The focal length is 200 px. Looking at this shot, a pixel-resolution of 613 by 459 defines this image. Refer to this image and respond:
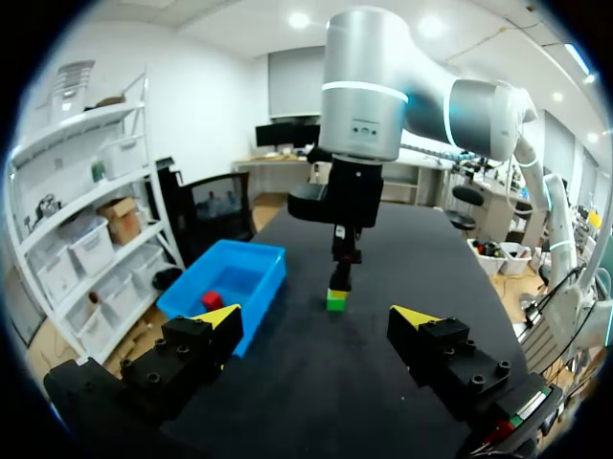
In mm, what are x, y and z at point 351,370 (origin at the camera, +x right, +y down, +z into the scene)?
(53, 198, 241)

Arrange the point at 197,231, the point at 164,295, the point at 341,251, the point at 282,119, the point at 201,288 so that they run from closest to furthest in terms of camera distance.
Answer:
the point at 341,251
the point at 164,295
the point at 201,288
the point at 197,231
the point at 282,119

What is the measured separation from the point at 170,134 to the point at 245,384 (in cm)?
216.2

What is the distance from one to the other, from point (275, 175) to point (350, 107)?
3238 mm

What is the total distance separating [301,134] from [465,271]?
9.622 ft

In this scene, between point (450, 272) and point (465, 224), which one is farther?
point (465, 224)

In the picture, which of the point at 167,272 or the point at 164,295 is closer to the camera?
the point at 164,295

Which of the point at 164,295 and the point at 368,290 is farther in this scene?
the point at 368,290

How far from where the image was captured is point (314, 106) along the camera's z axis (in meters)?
2.863

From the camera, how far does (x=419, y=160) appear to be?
2.378 m

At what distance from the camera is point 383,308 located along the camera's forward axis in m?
0.350

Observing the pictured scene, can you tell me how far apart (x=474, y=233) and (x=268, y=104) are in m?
3.634

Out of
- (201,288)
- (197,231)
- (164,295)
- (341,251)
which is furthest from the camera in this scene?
(197,231)

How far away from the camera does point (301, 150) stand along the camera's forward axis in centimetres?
265.0

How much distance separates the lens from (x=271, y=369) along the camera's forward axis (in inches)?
9.56

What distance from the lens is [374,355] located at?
0.861ft

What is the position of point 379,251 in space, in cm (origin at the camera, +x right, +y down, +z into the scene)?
(17.5, 4.6, 52.9)

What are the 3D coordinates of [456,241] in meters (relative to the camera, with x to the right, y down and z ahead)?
(0.479, 0.025, 0.567)

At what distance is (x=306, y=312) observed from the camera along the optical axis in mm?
350

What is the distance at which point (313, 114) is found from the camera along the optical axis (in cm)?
293.1

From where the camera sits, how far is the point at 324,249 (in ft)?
1.779

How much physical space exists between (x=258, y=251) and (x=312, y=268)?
132mm

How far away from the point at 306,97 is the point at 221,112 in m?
1.463
